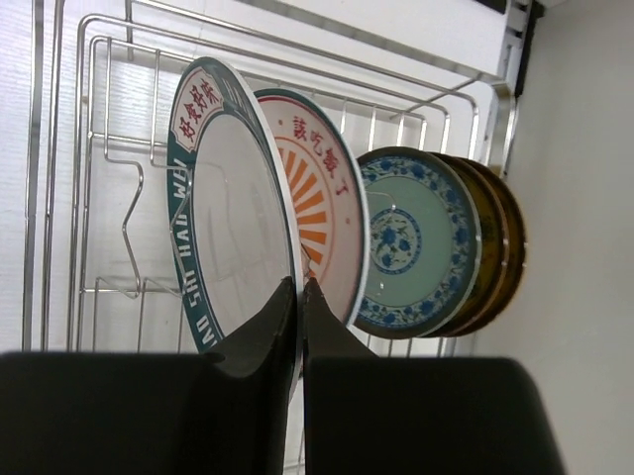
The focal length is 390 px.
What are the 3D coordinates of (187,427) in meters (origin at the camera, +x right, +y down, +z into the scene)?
(-0.011, 0.016, 0.033)

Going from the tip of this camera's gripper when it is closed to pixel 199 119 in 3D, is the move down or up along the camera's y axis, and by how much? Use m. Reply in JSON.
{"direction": "up", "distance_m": 0.085}

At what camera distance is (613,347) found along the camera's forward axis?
39.3 cm

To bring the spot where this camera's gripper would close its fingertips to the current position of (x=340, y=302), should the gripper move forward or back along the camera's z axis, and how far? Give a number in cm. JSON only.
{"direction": "forward", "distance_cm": 4.9}

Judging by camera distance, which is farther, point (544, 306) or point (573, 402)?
point (544, 306)

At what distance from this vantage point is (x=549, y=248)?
464 mm

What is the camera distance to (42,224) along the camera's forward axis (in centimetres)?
27.5

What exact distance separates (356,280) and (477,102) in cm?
33.3

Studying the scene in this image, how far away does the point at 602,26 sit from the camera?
1.405 ft

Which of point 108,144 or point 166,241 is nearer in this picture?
point 108,144

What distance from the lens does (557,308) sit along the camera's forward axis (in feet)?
1.473

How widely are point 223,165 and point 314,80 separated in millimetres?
169

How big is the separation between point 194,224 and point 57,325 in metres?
0.141

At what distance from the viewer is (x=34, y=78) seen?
0.258 metres

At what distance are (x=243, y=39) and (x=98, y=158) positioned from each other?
14.6cm

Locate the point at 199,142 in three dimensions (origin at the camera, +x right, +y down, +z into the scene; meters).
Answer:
(-0.068, -0.059, 0.223)

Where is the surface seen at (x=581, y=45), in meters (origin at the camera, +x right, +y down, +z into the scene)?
(0.308, -0.232, 0.448)

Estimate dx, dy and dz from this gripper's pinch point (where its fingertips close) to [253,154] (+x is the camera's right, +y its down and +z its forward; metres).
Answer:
(-0.024, -0.059, 0.035)

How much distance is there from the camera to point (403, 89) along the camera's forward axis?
1.245ft

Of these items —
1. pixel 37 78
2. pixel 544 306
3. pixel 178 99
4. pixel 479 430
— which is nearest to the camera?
pixel 479 430

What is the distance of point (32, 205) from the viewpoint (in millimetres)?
271

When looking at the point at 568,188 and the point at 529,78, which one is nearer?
the point at 568,188

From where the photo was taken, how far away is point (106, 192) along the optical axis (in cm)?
28.9

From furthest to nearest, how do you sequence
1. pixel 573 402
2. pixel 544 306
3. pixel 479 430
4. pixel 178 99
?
pixel 544 306 → pixel 573 402 → pixel 178 99 → pixel 479 430

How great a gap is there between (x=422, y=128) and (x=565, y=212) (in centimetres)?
20.7

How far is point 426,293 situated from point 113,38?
29.4 centimetres

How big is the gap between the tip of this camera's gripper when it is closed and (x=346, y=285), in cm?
5.1
